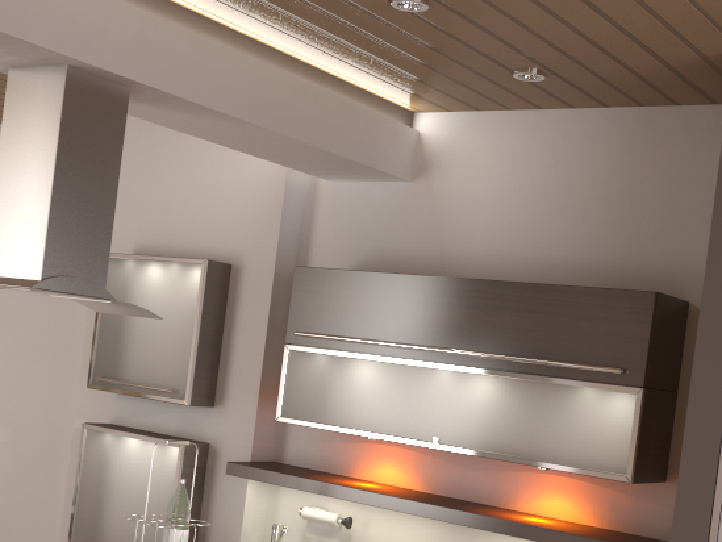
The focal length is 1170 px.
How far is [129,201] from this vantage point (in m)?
5.21

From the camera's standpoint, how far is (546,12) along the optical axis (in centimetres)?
320

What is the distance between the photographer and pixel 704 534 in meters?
3.21

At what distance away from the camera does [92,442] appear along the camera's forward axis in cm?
493

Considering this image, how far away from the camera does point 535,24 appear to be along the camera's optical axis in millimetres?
3315

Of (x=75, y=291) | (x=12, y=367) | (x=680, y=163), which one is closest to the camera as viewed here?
(x=75, y=291)

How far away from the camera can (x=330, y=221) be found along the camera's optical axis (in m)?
4.78

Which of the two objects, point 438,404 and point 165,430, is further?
point 165,430

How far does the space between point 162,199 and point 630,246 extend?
6.80 feet

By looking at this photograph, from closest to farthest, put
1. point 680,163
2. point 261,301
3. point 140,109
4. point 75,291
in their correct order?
point 75,291 → point 140,109 → point 680,163 → point 261,301

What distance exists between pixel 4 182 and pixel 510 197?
1.88m

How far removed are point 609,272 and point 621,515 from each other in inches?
32.5

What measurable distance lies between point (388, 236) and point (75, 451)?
181cm

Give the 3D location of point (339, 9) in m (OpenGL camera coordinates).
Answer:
(-0.06, 0.74, -3.37)

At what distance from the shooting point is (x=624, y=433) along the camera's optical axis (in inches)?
145

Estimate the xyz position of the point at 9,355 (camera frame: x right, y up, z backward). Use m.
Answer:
(-1.77, -0.42, -5.76)

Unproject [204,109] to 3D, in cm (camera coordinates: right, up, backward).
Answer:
(-48, 50, -362)

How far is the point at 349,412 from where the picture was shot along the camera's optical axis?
13.9 feet

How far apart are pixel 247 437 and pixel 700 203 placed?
1938 millimetres

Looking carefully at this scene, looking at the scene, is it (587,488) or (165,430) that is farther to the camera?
(165,430)

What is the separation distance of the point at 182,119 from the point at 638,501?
6.48 feet

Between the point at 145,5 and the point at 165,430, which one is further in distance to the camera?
the point at 165,430

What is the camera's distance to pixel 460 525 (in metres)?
4.28
